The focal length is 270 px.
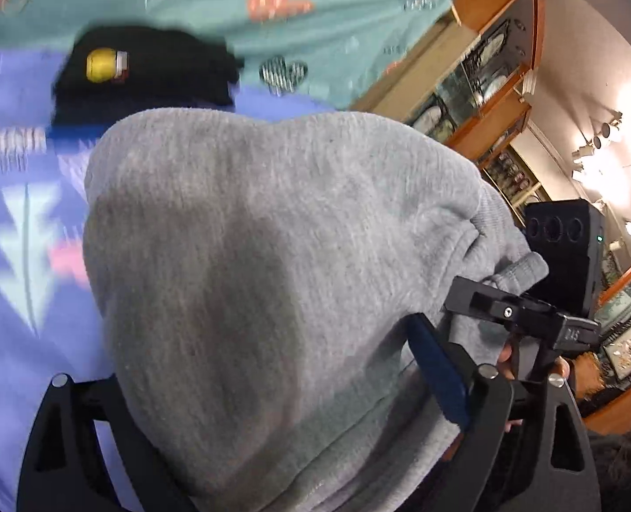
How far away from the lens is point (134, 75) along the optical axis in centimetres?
19.1

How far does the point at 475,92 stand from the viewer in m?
1.265

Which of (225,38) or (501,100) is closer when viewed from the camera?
(225,38)

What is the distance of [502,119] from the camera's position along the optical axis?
202.9 cm

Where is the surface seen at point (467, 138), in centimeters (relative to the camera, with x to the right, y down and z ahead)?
(136.8, -102.9, 197.9)

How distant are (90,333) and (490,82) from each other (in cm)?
240.5

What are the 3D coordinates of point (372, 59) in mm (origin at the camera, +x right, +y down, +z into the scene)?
(180, -598, 658)

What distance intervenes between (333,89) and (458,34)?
1.910ft

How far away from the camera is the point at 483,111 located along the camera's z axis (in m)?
1.486

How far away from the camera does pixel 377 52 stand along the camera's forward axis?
25.17 inches

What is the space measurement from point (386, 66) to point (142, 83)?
78.6cm

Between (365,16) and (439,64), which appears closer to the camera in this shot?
(365,16)

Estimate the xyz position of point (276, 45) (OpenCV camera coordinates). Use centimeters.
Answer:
(-8.7, -47.8, 47.6)

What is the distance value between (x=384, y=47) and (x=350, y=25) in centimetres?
17.5

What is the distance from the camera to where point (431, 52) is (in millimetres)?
740

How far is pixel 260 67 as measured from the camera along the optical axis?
52.3cm

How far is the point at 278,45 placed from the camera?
18.95 inches

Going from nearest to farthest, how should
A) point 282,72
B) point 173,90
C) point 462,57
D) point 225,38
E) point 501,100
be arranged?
point 173,90
point 225,38
point 282,72
point 462,57
point 501,100

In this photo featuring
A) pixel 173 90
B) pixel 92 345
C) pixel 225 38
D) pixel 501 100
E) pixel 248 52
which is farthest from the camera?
pixel 501 100

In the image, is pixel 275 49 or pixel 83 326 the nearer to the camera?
pixel 83 326

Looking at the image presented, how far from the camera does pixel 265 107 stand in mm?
524

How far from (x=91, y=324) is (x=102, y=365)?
0.132 feet

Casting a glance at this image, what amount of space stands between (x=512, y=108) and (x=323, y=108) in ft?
8.327
